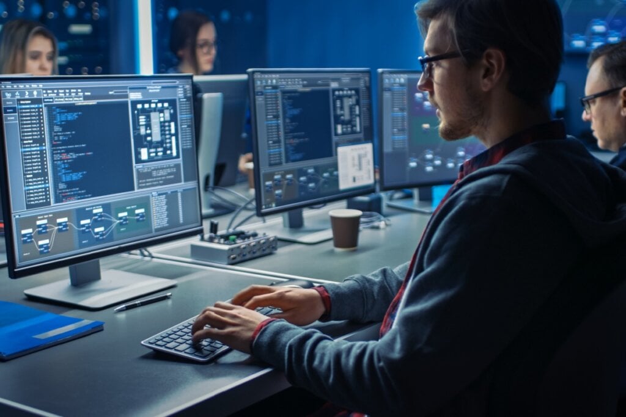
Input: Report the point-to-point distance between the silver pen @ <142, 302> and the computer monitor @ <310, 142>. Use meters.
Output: 0.76 metres
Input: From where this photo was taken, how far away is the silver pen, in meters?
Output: 2.16 metres
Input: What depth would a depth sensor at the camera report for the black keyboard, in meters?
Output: 1.90 metres
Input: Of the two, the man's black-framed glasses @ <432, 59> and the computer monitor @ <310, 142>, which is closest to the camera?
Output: the man's black-framed glasses
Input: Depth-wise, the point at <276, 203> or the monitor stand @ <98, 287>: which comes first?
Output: the monitor stand @ <98, 287>
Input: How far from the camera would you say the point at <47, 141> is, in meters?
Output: 2.08 metres
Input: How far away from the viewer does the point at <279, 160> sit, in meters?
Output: 2.67 metres
